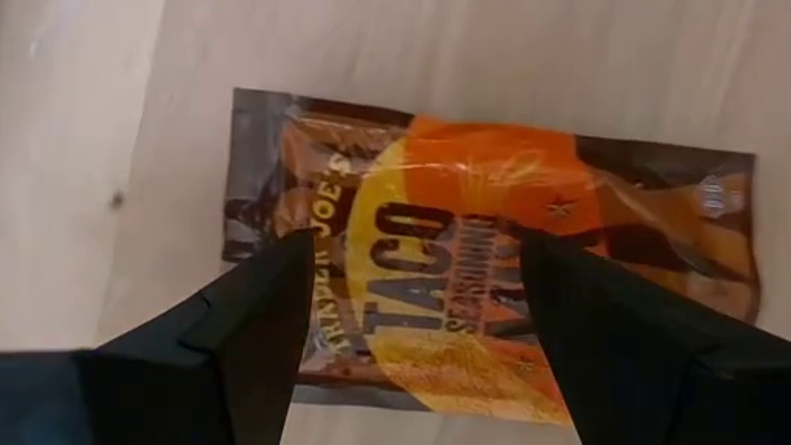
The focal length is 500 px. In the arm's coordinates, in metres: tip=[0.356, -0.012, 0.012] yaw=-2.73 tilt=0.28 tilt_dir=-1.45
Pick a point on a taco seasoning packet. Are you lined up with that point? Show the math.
Taco seasoning packet: pixel (490, 268)
Going straight down, the gripper lands at: (410, 252)
Error right in the picture ≈ 0.019 m
Error up in the picture ≈ -0.004 m
Picture right, in the arm's axes = (cos(yaw), sin(yaw)) = (cos(-2.73), sin(-2.73)) = (-0.916, -0.400)
Picture up, in the arm's axes = (-sin(yaw), cos(yaw)) = (0.400, -0.916)
Move = error right · picture right + error up · picture up = 0.019 · (-0.916, -0.400) + (-0.004) · (0.400, -0.916) = (-0.019, -0.004) m
New position = tip + move = (0.356, -0.012) + (-0.019, -0.004) = (0.337, -0.016) m
Length of the move = √((-0.019)² + (-0.004)²) = 0.019 m
Lined up (within 0.02 m)? 0.019 < 0.02, so yes
